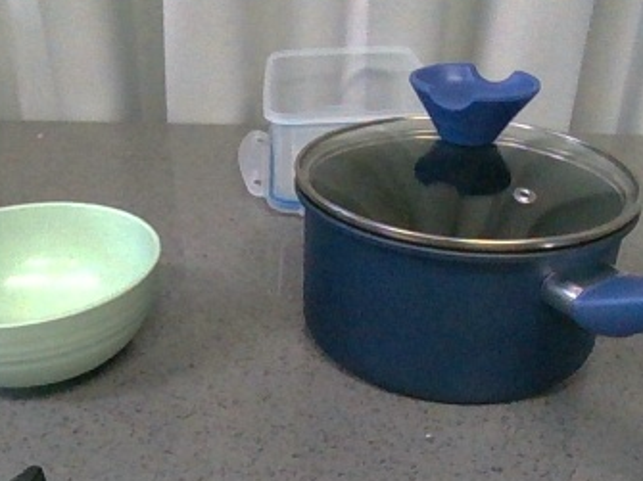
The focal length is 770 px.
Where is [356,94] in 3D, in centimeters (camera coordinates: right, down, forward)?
(3.3, -14.0, 76.1)

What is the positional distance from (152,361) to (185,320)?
1.64 inches

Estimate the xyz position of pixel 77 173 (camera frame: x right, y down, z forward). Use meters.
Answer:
(-0.205, -0.056, 0.641)

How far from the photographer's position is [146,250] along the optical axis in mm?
400

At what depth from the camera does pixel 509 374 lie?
1.169 feet

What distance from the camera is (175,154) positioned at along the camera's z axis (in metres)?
0.680

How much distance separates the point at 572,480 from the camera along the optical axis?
0.320 m

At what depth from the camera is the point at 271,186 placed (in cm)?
57.8

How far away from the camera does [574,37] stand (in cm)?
72.2

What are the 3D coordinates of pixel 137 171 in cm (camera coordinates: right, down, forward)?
(-15.6, -5.8, 64.7)

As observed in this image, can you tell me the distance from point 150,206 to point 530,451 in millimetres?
352

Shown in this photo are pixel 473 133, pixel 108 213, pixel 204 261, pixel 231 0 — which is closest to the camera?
pixel 473 133

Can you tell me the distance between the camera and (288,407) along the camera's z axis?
0.359m

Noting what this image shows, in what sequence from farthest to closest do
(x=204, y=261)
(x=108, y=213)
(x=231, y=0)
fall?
1. (x=231, y=0)
2. (x=204, y=261)
3. (x=108, y=213)

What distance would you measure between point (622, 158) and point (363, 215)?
44.2 centimetres

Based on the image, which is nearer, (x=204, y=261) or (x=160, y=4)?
(x=204, y=261)

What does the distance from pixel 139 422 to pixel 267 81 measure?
16.24 inches

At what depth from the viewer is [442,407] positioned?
1.189 feet

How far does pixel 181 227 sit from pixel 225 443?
0.787 feet

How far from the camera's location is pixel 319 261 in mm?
379

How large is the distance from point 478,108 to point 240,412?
7.04 inches

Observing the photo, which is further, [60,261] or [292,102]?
[292,102]

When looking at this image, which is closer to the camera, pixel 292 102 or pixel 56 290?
pixel 56 290
